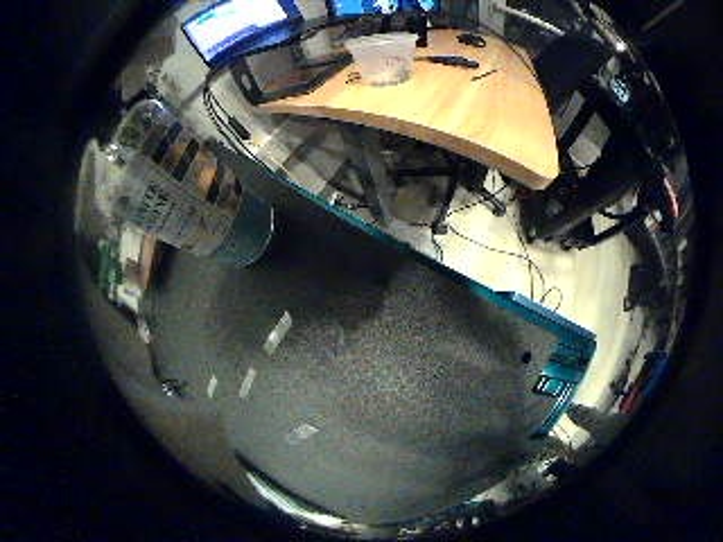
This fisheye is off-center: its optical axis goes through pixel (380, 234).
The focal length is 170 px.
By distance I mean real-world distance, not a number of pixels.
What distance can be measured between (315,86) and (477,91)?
0.302 m

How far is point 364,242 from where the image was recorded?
0.120 meters

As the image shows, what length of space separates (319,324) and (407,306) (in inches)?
2.40

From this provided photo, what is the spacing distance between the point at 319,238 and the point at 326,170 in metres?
0.934

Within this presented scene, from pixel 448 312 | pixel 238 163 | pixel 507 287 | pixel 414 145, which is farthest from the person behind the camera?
pixel 414 145

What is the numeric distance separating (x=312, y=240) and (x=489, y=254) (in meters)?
0.977

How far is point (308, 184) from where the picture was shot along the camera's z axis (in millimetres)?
870

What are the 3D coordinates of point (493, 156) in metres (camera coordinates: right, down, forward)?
(0.120, -0.079, 0.158)

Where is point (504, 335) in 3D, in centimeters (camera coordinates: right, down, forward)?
(7.8, 6.9, 8.3)

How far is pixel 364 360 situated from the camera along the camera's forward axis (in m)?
0.089

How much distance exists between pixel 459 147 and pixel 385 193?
0.477 meters

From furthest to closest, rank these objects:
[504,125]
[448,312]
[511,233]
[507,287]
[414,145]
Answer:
1. [414,145]
2. [511,233]
3. [507,287]
4. [504,125]
5. [448,312]

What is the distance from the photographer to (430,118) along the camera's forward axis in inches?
7.07

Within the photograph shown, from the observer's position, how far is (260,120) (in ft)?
1.574

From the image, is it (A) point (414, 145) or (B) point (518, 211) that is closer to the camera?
(B) point (518, 211)

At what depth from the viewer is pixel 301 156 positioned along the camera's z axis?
742 mm

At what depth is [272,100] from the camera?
0.288 metres

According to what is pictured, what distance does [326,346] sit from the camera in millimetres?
95

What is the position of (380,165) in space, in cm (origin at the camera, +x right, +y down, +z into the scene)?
(-1.2, -19.7, 51.3)

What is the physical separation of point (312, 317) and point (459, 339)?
0.320 ft

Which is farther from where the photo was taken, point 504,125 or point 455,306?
point 504,125

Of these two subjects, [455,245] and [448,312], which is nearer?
[448,312]

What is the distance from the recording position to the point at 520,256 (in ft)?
2.652
